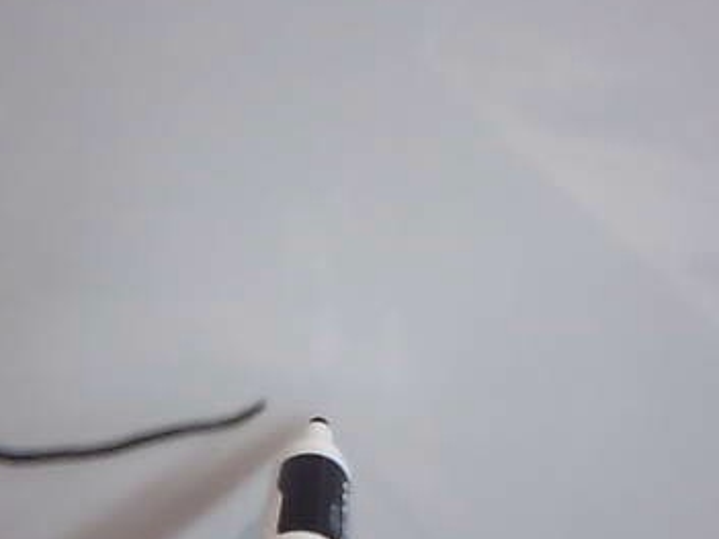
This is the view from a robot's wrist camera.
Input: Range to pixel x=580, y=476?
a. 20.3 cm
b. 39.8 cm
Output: a. 20.3 cm
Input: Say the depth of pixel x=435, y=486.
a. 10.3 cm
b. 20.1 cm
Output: b. 20.1 cm
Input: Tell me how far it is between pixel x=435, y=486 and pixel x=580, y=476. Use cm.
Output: 3.2 cm.
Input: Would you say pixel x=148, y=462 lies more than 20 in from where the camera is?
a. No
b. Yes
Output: a. No
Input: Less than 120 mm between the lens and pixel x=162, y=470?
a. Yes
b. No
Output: b. No
